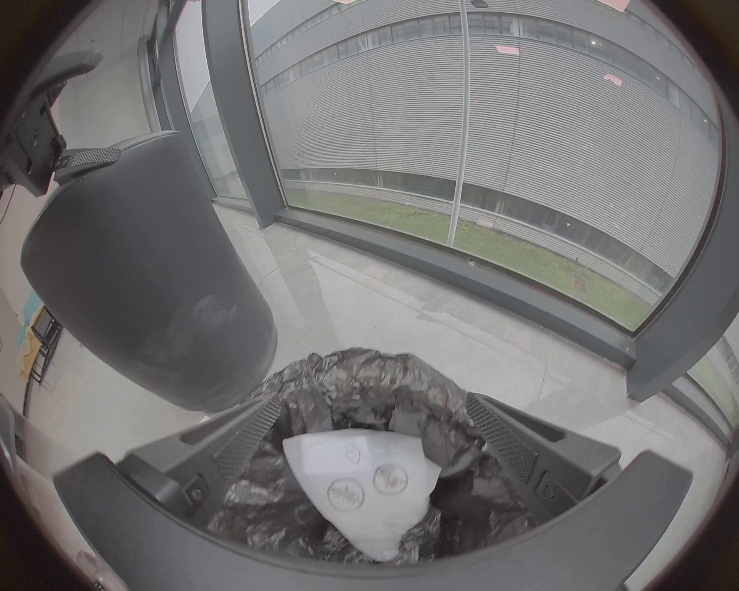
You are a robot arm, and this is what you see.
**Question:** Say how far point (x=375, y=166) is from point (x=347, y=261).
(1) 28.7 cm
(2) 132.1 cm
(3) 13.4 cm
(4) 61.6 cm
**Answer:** 1

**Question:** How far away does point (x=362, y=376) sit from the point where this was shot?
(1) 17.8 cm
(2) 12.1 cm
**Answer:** 2

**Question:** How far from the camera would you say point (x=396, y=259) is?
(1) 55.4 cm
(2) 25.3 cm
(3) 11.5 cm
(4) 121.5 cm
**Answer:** 1

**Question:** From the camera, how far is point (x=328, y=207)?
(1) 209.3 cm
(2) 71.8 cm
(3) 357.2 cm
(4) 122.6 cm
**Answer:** 2

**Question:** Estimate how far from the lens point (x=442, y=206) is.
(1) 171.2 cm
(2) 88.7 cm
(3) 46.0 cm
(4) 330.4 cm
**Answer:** 3

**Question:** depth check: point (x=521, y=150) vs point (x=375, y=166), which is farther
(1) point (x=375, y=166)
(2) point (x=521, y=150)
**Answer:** 1

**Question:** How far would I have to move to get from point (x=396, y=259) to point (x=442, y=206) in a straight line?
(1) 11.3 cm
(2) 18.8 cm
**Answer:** 2

